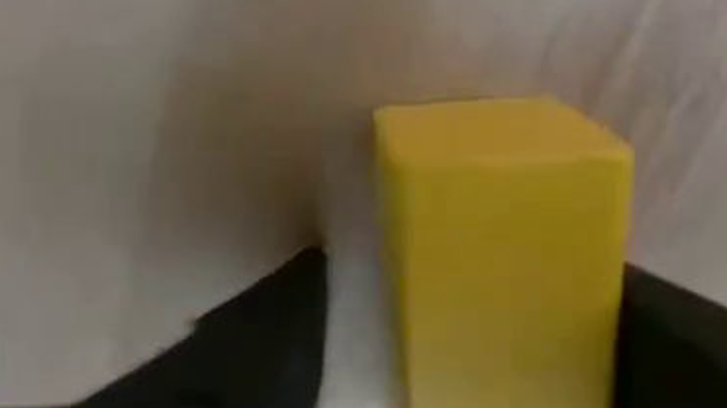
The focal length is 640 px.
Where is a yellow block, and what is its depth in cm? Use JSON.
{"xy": [504, 171], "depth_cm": 7.2}
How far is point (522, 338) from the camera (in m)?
0.08
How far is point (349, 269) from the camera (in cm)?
10.7
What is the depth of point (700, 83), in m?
0.10
